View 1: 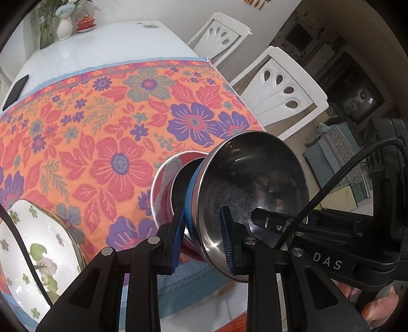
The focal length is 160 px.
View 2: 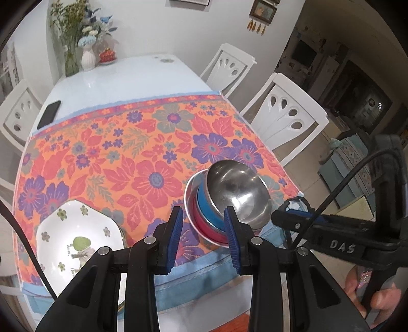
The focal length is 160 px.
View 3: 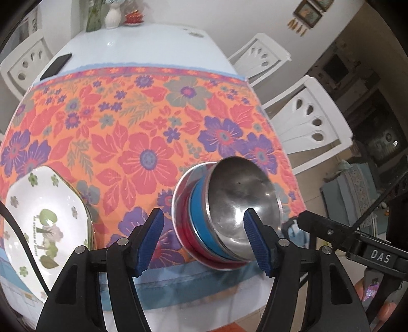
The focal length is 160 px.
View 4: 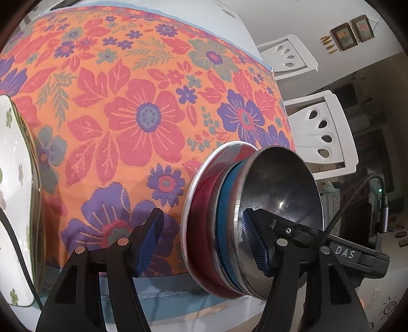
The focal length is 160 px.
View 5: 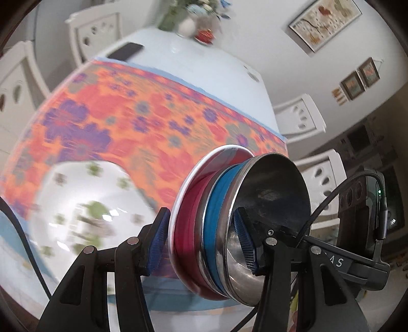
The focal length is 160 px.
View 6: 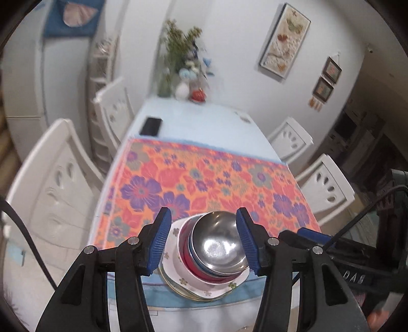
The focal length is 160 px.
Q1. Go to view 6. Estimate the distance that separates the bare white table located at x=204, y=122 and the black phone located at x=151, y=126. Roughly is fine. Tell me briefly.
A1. Somewhere around 30 cm.

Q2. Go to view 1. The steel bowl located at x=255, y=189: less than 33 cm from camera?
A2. Yes.

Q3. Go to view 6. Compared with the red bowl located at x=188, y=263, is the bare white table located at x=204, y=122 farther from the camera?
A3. Yes.

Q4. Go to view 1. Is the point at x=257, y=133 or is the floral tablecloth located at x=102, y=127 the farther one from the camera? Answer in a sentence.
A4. I think the floral tablecloth located at x=102, y=127.

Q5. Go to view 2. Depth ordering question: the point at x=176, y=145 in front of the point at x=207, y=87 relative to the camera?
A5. Yes.

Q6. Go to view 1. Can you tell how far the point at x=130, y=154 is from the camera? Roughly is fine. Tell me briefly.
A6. Looks like 23 cm.

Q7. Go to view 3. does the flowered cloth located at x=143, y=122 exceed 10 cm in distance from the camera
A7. Yes.

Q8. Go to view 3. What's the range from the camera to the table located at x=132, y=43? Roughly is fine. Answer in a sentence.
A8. The table located at x=132, y=43 sits about 42 cm away.

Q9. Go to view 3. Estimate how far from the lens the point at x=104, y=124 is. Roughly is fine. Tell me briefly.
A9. Somewhere near 25 cm.

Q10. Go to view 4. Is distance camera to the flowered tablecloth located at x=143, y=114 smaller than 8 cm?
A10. No.

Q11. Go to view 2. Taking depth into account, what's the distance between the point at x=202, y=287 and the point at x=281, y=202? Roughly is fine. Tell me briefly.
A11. Around 26 cm, point to point.

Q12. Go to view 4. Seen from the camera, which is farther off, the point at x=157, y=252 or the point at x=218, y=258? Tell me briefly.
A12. The point at x=157, y=252.

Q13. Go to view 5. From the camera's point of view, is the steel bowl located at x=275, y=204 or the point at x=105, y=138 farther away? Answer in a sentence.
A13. The point at x=105, y=138 is deeper.

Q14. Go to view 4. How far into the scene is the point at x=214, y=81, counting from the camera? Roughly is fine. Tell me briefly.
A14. Roughly 23 cm.

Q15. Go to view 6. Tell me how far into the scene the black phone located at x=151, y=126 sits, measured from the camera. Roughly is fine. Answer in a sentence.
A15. The camera is 65 cm from the black phone located at x=151, y=126.

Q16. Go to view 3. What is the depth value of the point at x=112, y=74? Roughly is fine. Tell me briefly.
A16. Estimated at 31 cm.

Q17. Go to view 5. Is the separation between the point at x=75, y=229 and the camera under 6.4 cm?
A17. No.

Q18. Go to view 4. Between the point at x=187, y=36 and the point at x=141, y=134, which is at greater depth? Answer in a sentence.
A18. That would be the point at x=187, y=36.

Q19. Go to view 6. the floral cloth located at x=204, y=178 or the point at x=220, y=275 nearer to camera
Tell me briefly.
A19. Closer: the point at x=220, y=275

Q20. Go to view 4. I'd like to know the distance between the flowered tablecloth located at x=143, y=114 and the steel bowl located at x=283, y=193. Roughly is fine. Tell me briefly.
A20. Roughly 19 cm.

